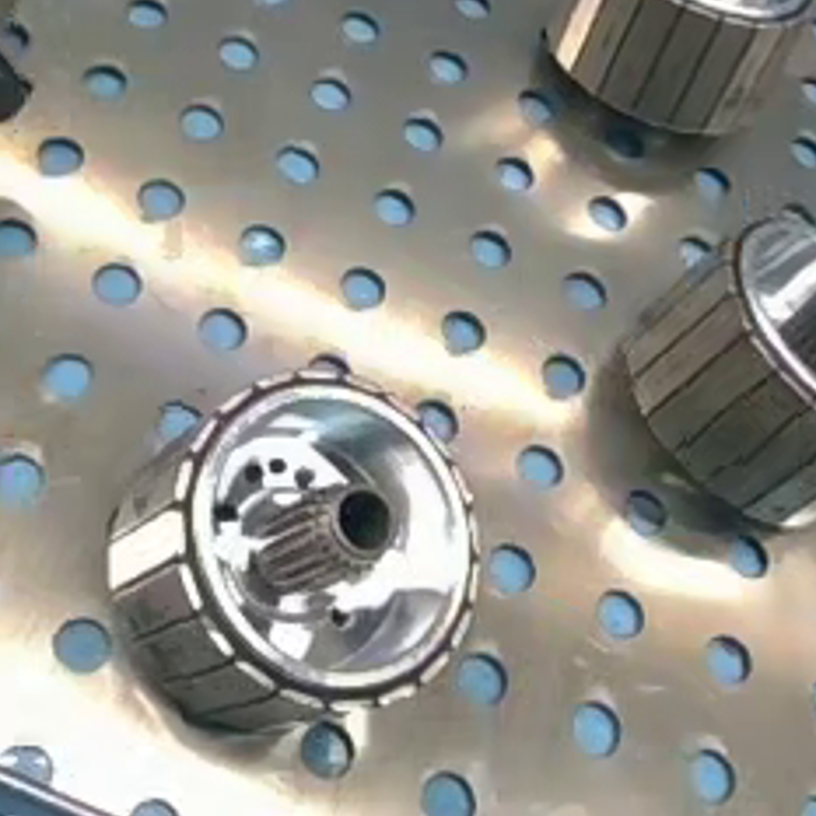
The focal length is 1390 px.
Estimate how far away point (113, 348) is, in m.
0.17
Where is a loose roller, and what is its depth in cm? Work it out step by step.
Position in the image: (295, 551)
Edge pixels: (114, 594), (470, 505)
Apparent size = √((470 − 114)² + (594 − 505)²) = 367 px
Actual size ≈ 3.9 cm
Depth = focal length × actual size ÷ apparent size = 1390 × 3.9 ÷ 367 = 14.8 cm
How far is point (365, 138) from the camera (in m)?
0.20
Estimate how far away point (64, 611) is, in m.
0.15
